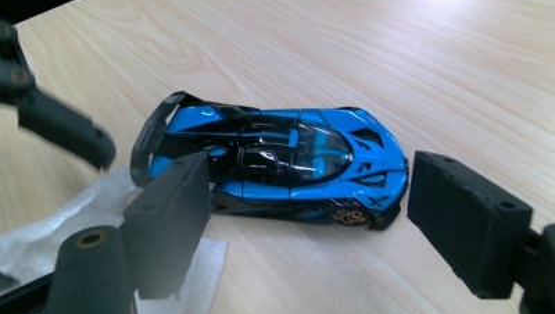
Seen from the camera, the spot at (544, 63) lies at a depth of 0.218 metres.
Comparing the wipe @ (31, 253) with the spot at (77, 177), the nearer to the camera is the wipe @ (31, 253).
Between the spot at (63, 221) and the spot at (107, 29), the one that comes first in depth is the spot at (63, 221).
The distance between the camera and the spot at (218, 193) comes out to 0.156 metres.
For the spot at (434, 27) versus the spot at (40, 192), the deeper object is the spot at (434, 27).
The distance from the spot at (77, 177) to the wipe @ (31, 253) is 0.051 metres.
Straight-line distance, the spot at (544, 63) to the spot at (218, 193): 0.253 metres.
